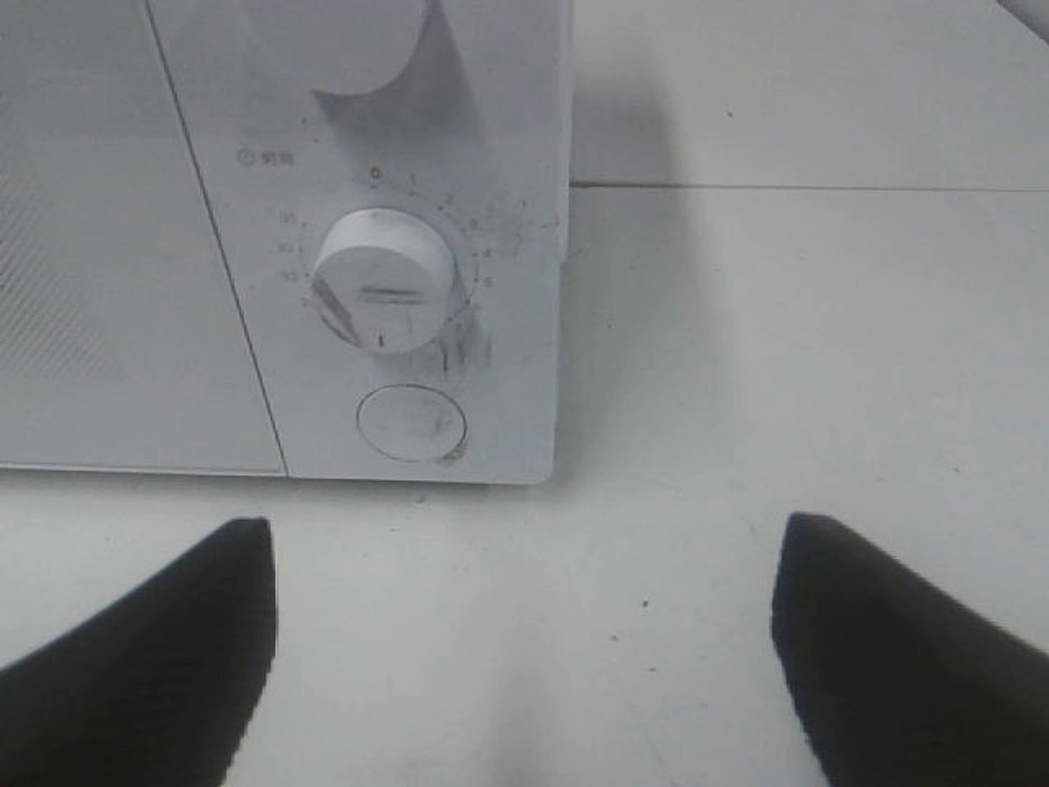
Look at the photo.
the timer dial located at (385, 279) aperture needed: 3.7 centimetres.
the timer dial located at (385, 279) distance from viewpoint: 21.5 centimetres.
